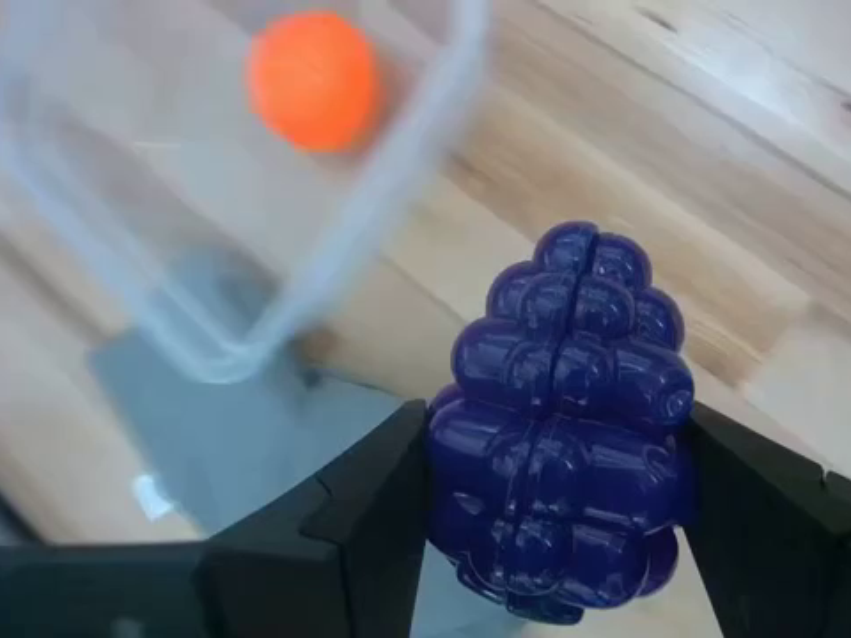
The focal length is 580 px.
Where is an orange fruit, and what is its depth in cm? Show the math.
Location: (312, 70)
Edges: (249, 81), (378, 81)
Apparent span = 378 - 249 = 129 px
Actual span ~ 5.1 cm
Depth = focal length * actual span / apparent span = 580 * 5.1 / 129 = 22.9 cm
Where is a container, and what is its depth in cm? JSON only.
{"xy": [124, 133], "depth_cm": 29.6}
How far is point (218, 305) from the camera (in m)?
0.242
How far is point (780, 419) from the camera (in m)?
0.211
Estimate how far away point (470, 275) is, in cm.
24.4
